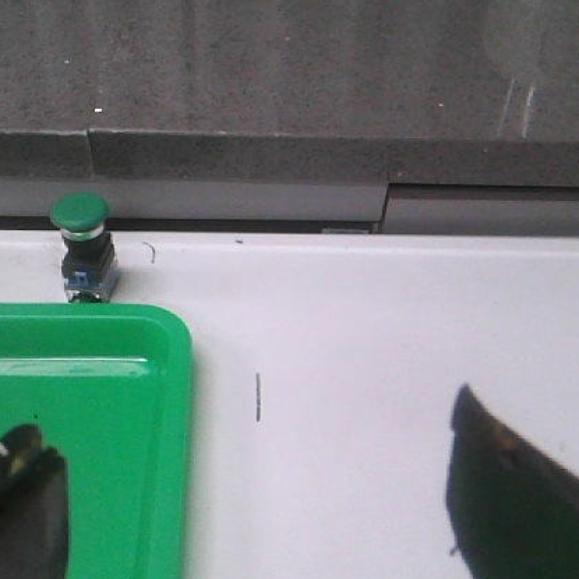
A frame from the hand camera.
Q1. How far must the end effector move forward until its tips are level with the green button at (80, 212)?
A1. Depth-wise, along the approach, the green button at (80, 212) lies in front of the fingers by 0.346 m.

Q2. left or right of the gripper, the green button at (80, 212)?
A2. From the hand's current position, the green button at (80, 212) is to the left.

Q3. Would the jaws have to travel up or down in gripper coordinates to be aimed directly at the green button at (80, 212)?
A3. In the gripper's own frame, pointing straight at the green button at (80, 212) requires the gripper to move down.

